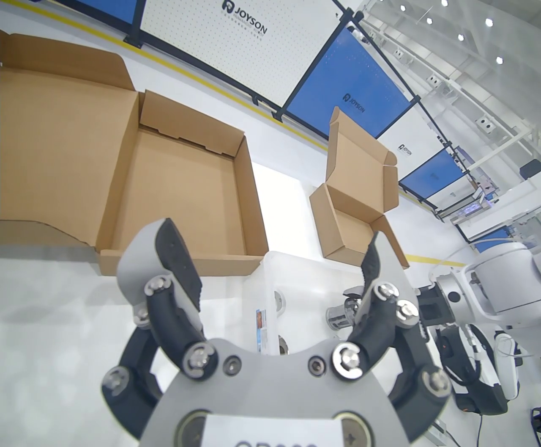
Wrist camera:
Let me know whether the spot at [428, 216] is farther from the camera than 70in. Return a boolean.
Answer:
True
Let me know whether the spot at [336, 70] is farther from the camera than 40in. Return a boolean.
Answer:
True
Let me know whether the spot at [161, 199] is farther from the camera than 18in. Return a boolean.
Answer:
False
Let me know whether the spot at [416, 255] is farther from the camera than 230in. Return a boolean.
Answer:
False
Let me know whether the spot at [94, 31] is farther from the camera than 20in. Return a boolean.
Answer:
True
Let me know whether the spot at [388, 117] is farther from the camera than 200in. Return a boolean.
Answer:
False
